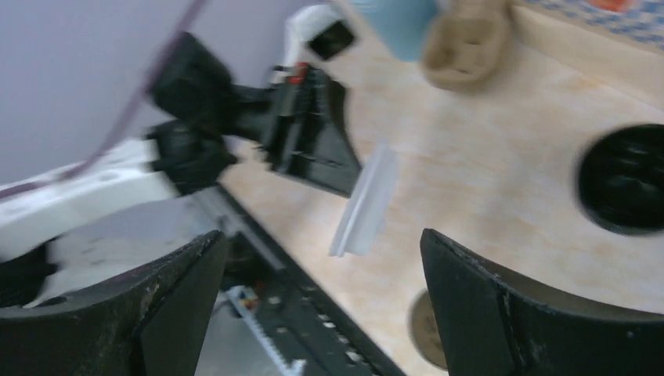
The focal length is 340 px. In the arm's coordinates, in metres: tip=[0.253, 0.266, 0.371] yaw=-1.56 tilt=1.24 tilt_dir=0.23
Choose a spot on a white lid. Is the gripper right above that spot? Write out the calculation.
White lid: at (362, 218)
Going straight down, the gripper lands at: (478, 277)
Offset right in the image ~ -0.007 m
Offset up in the image ~ 0.019 m
Image right, in the arm's axes = (cos(yaw), sin(yaw)) = (cos(-1.56), sin(-1.56)) = (0.011, -1.000)
Image up, in the arm's axes = (-sin(yaw), cos(yaw)) = (1.000, 0.011)
Move = offset right * image right + offset up * image up = -0.007 * (0.011, -1.000) + 0.019 * (1.000, 0.011) = (0.019, 0.007) m
New position = tip + move = (0.253, 0.266) + (0.019, 0.007) = (0.272, 0.273) m
Distance to move = sqrt(0.019**2 + 0.007**2) = 0.02025 m
Lined up (within 0.02 m)? 0.02025 >= 0.02, so no
